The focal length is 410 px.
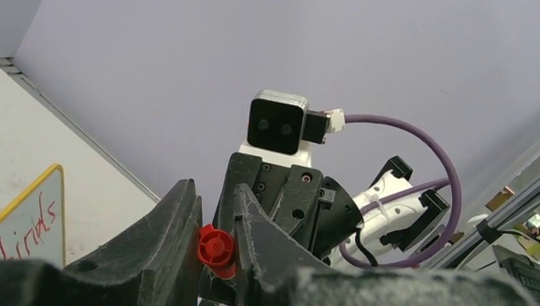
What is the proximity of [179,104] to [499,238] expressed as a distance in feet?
2.21

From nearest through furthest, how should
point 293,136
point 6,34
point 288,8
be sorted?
point 293,136 → point 288,8 → point 6,34

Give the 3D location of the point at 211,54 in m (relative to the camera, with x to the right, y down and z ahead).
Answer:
(-0.124, -0.207, 0.843)

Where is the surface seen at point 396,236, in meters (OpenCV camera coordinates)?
(0.164, 0.109, 0.551)

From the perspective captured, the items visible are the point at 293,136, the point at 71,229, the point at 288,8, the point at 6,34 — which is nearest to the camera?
the point at 293,136

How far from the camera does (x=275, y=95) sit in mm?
305

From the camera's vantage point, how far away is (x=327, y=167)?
87.0cm

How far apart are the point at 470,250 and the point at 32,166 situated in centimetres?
82.2

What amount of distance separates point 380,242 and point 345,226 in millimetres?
227

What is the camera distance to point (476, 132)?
807mm

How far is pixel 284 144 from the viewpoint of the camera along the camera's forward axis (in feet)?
1.02

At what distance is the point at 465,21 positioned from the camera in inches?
30.16

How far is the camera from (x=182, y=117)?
886 millimetres

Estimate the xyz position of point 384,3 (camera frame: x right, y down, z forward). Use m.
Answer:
(0.213, -0.281, 0.776)

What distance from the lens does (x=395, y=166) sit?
543mm

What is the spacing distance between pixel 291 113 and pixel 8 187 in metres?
0.55

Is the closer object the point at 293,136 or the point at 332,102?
the point at 293,136

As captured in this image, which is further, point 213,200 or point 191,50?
point 213,200

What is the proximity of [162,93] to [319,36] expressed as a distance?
358 mm

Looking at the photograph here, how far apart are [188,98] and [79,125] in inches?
11.41

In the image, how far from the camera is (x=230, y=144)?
881 mm

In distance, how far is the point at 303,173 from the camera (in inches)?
11.08
